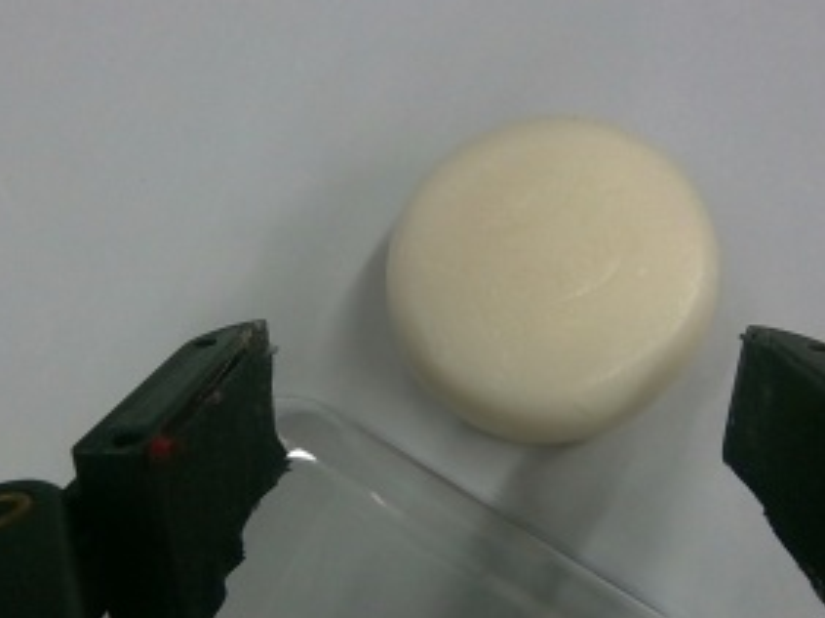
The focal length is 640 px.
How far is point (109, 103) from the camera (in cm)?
18.5
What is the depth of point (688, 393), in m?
0.148
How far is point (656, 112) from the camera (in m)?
0.165
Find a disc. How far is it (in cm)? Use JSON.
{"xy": [554, 276], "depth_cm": 12.2}
